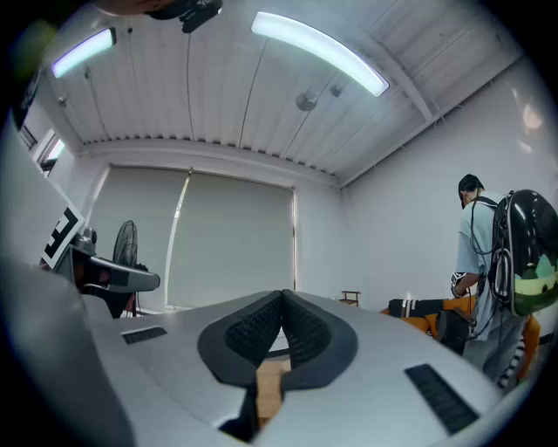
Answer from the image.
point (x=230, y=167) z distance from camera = 2.04 m
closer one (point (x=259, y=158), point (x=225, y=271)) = point (x=225, y=271)
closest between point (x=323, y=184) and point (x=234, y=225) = point (x=234, y=225)
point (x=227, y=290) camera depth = 1.70 m
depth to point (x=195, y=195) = 1.89 m
